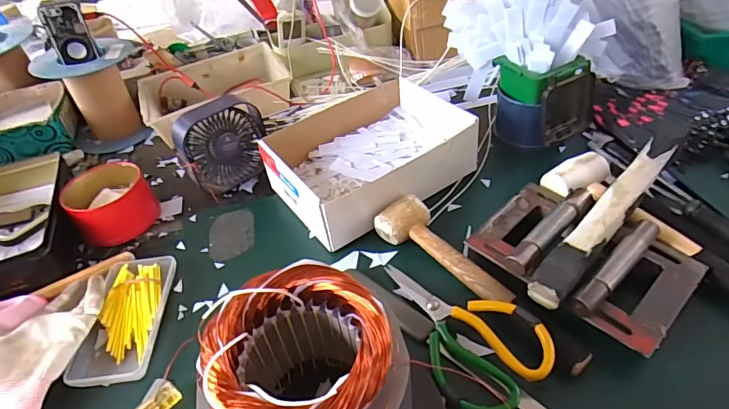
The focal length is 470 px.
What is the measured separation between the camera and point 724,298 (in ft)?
1.49

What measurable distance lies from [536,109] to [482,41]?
11.5cm

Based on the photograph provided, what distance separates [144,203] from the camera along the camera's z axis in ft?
2.08

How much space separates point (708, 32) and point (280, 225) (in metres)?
0.70

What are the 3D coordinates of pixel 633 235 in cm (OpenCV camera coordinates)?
(27.0, 3.1, 46.6)

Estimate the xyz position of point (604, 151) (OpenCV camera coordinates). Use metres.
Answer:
(0.328, -0.073, 0.636)

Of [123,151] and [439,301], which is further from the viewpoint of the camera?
[123,151]

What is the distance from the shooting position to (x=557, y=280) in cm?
41.9

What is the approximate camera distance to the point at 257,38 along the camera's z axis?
0.98 meters

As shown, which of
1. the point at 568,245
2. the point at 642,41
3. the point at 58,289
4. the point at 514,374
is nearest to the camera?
the point at 514,374

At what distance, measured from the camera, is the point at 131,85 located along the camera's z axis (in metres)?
0.83

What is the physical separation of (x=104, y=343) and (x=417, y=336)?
1.095 feet

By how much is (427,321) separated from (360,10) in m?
0.57

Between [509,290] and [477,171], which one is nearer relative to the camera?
[509,290]

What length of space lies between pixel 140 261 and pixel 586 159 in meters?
0.56

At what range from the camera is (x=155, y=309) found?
20.18 inches

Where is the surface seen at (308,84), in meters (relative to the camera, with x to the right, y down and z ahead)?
(-0.103, -0.220, 0.854)

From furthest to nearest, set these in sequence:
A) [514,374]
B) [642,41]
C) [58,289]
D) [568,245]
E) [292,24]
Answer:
[292,24] > [642,41] > [58,289] > [568,245] > [514,374]

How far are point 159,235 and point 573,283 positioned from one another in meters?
0.51

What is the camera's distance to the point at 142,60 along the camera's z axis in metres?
0.90

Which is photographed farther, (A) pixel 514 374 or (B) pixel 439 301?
(B) pixel 439 301

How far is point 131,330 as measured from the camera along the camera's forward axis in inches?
19.66

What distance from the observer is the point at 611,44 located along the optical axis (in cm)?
65.7
